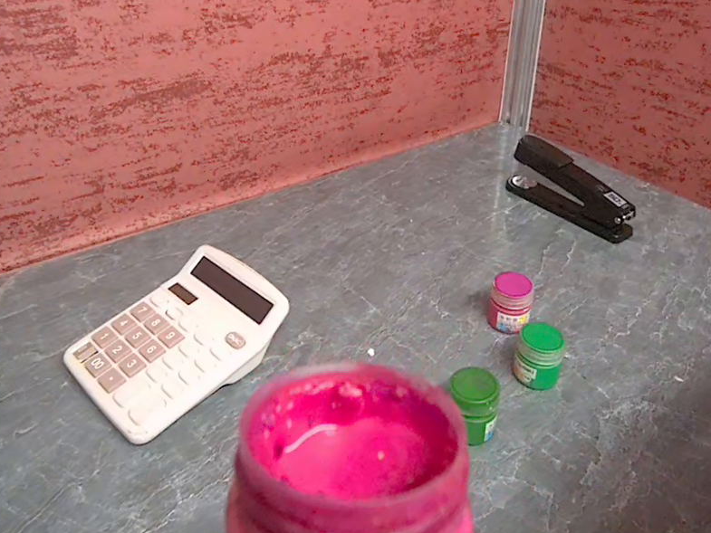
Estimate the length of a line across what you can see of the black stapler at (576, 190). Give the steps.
Real size ≈ 13.6 cm
Opposite edges: (516, 160), (631, 218)
Size in pixels = sqrt((631 - 516)^2 + (218 - 160)^2) = 129 px
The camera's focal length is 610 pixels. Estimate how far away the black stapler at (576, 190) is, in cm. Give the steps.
Distance = focal length * real size / size in pixels = 610 * 13.6 / 129 = 64.3 cm
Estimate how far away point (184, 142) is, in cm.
67.2
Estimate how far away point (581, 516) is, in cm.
36.6
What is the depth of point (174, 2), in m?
0.608
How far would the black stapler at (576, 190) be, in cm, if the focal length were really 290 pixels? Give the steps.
Distance = focal length * real size / size in pixels = 290 * 13.6 / 129 = 30.6 cm
